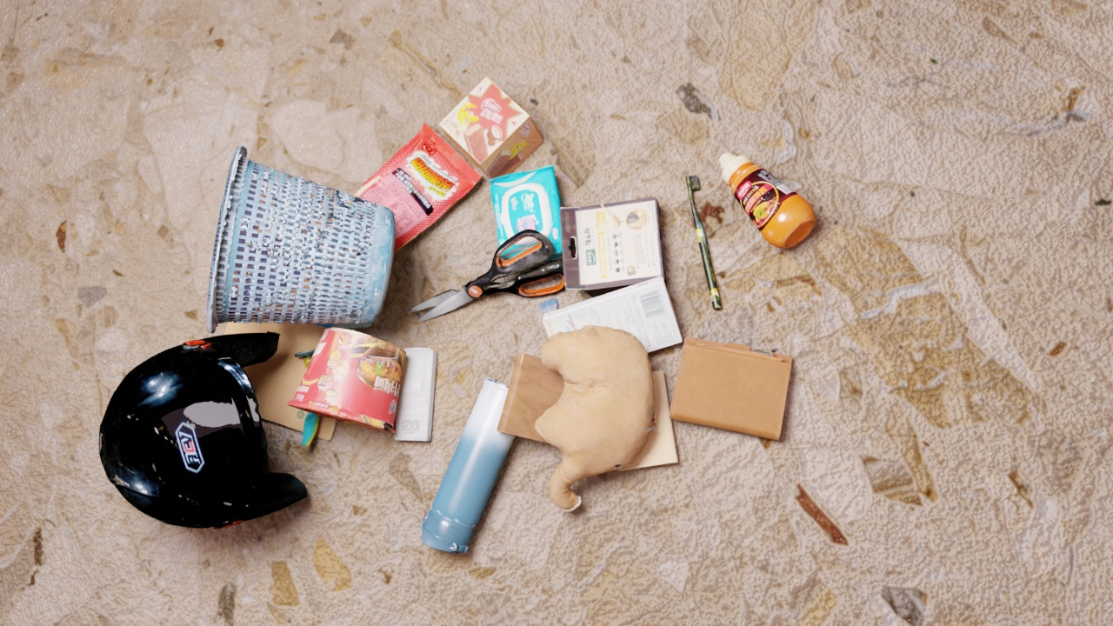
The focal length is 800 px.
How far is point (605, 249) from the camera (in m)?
0.998
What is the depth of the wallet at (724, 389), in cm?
95.7
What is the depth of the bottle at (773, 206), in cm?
99.5
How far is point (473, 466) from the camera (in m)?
0.961
